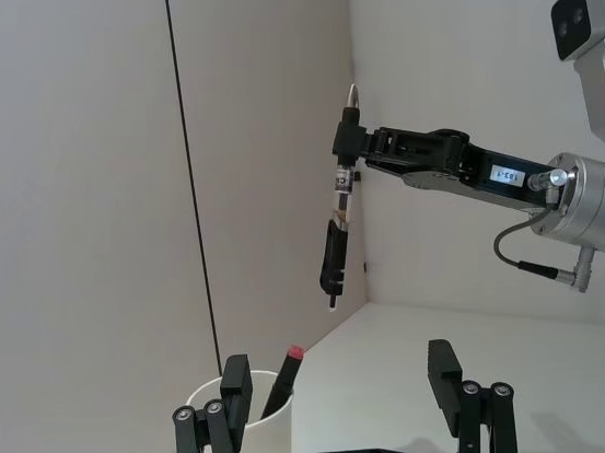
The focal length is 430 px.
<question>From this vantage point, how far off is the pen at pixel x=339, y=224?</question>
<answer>29.8 cm</answer>
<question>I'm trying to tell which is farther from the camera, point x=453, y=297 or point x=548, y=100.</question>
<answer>Point x=453, y=297</answer>
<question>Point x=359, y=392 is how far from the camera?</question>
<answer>56.8 cm</answer>
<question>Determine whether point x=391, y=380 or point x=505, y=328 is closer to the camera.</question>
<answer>Point x=391, y=380</answer>
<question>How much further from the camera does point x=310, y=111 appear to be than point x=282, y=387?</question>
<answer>30.9 cm</answer>
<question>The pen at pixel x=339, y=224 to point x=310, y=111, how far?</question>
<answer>40.4 cm</answer>
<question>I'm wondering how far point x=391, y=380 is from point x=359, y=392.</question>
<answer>5.3 cm</answer>
